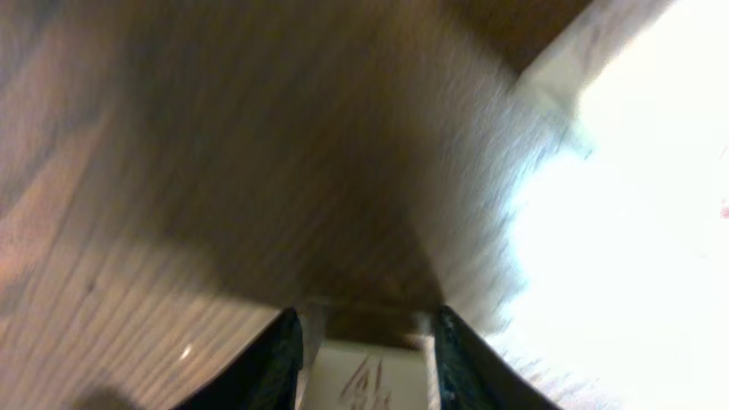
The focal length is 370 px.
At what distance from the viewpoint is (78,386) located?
0.134 metres

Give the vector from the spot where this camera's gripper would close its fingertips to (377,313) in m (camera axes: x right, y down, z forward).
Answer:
(0.005, -0.005, 0.004)

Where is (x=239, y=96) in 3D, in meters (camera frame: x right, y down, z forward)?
(-0.027, -0.024, 0.083)

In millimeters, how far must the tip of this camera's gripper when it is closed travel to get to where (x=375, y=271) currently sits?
18

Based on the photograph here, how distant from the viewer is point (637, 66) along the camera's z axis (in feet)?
0.224

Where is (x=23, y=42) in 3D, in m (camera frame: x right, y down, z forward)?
(-0.080, -0.038, 0.087)

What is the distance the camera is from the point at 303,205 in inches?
3.57

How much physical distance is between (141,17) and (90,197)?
52 mm

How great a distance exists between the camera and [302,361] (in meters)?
0.096

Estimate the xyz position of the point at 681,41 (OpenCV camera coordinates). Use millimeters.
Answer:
(57, -29, 66)

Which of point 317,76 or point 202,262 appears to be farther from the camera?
point 202,262

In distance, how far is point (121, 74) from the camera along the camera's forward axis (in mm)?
86

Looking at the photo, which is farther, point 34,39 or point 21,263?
point 21,263

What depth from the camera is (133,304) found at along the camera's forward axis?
114 millimetres

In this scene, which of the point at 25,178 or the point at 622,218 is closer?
the point at 622,218

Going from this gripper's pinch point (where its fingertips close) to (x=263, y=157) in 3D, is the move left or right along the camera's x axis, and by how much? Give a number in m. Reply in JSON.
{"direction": "left", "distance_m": 0.023}

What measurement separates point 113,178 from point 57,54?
0.031 metres

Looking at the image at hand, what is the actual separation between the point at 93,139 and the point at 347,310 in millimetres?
80

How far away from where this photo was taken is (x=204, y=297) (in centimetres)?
10.7

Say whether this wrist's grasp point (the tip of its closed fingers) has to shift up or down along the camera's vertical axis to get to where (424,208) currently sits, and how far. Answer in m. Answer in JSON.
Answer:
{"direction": "up", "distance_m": 0.034}

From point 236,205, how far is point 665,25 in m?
0.096

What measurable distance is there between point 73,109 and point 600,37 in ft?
0.391

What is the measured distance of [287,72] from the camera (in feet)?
0.261

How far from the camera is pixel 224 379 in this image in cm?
6.0
